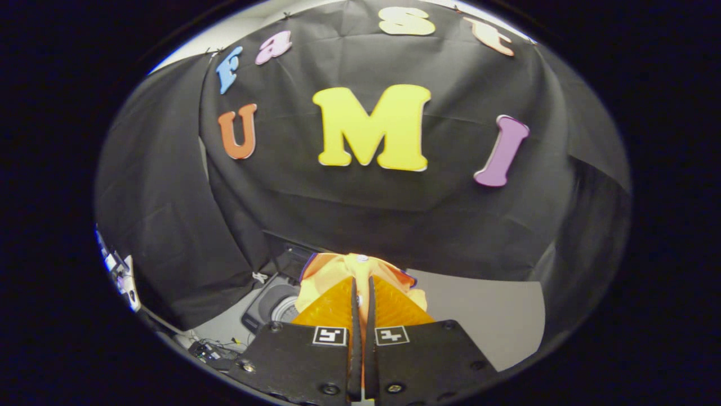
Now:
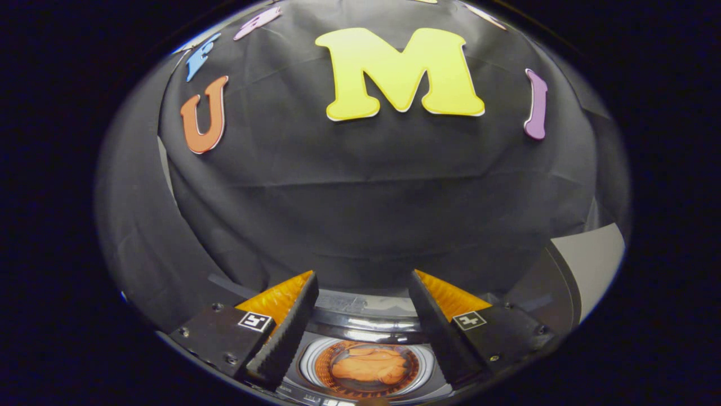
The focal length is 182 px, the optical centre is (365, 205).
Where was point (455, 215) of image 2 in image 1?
[402, 234]
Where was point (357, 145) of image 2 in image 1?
[338, 180]
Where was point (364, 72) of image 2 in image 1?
[342, 133]
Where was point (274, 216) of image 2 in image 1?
[284, 211]
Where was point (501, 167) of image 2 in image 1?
[443, 207]
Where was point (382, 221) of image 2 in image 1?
[351, 228]
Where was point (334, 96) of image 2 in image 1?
[323, 147]
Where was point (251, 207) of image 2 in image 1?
[269, 203]
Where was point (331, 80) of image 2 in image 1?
[322, 135]
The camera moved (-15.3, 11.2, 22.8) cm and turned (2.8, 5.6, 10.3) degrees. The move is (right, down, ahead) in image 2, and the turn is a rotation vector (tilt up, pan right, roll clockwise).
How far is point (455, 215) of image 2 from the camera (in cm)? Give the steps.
Match in image 1: (402, 234)
Lens distortion: too large to triangulate
Estimated depth ≈ 47.1 cm
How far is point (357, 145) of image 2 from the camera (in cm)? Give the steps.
Match in image 1: (338, 180)
Lens distortion: too large to triangulate
Estimated depth ≈ 39.6 cm
